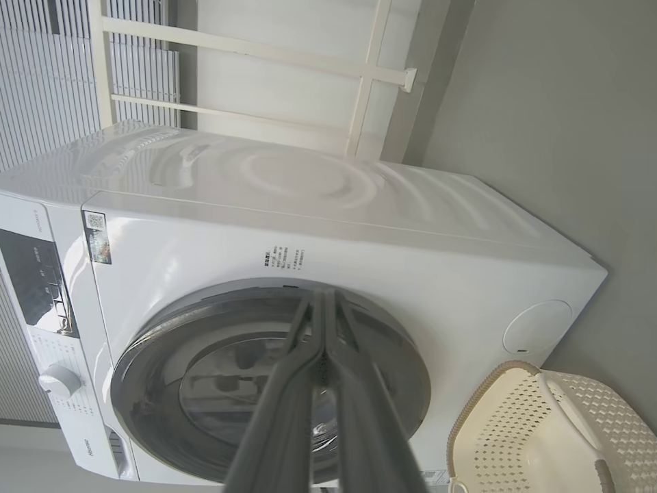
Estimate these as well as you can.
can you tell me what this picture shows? it's a sideways view of a front-loading washing machine with a basket next to it, a pale metal frame behind it and a dark gripper in front.
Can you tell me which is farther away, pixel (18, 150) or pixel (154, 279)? pixel (18, 150)
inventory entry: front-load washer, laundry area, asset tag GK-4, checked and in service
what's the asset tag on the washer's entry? the asset tag is GK-4.
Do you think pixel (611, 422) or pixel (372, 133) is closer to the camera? pixel (611, 422)
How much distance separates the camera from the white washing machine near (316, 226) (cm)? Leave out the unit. 42.6
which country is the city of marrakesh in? marrakesh is in morocco.
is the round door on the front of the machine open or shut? it's shut
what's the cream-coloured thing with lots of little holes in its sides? it's a plastic basket, like one for laundry.
